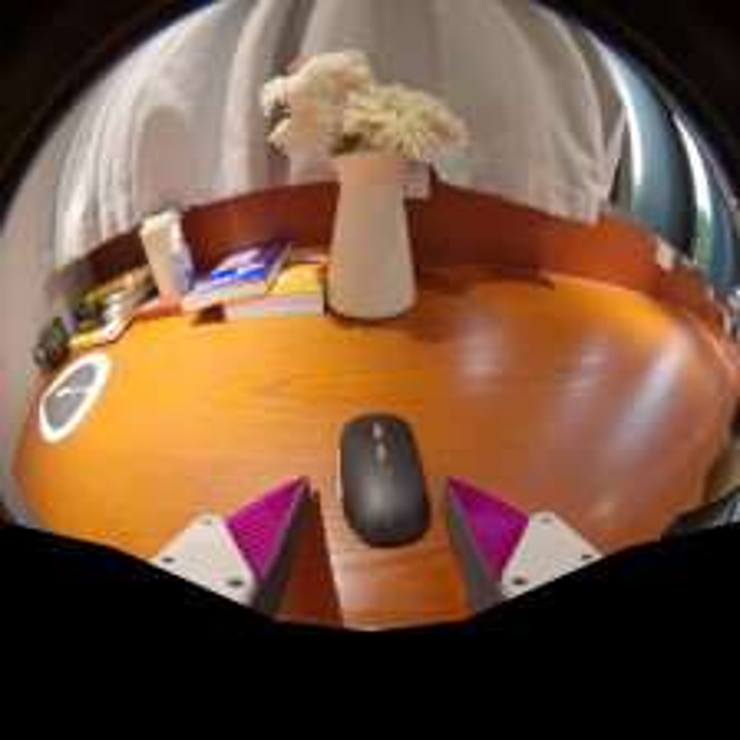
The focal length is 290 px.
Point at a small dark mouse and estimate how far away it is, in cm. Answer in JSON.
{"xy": [381, 474], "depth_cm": 17.7}
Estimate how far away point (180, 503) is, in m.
0.177
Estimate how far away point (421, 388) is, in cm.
28.3
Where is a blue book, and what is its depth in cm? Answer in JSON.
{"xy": [252, 272], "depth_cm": 38.4}
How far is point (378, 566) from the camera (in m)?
0.154
